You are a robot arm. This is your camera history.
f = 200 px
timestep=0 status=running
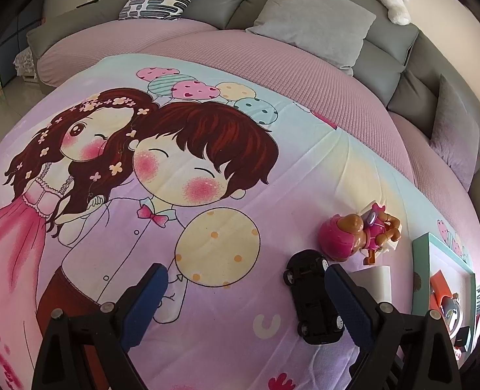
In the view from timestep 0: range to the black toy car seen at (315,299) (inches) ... 4.7
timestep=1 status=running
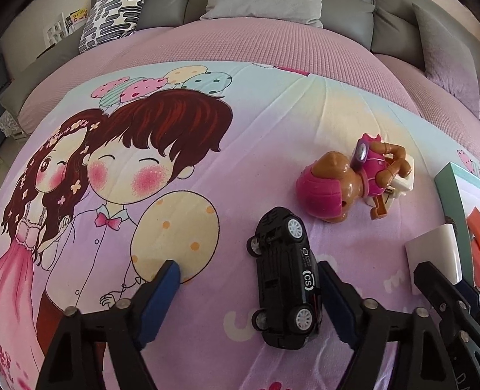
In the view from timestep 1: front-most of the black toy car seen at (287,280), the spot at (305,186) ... black toy car seen at (287,280)
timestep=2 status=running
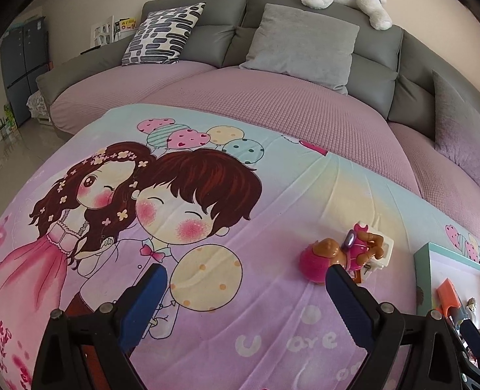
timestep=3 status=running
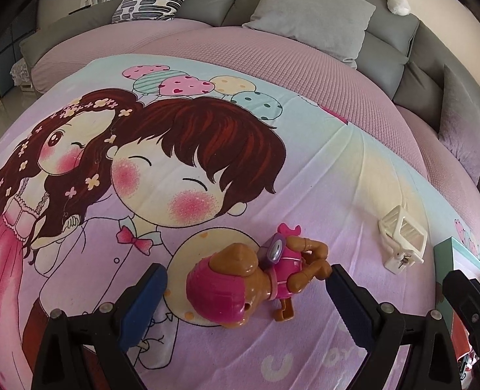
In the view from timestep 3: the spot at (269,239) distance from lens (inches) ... 5.0
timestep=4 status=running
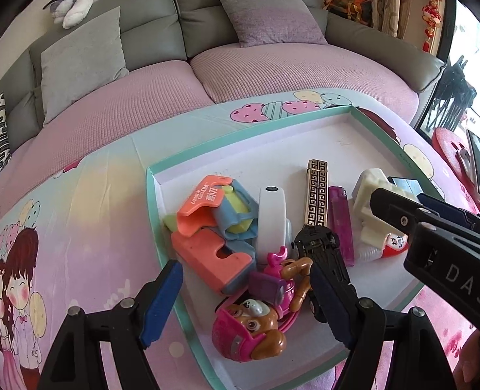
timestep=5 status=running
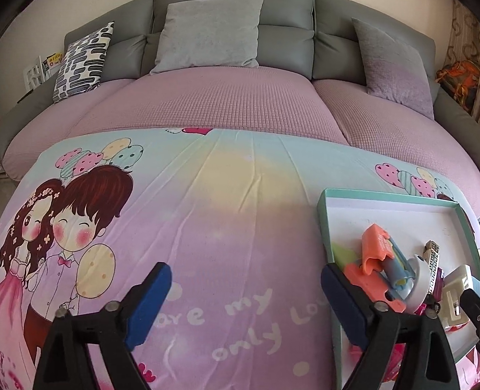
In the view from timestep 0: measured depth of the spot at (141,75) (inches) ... 9.2
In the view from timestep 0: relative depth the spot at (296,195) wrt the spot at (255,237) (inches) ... 1.1
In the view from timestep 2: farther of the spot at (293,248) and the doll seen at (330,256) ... spot at (293,248)
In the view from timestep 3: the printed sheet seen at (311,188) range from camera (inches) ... 6.1
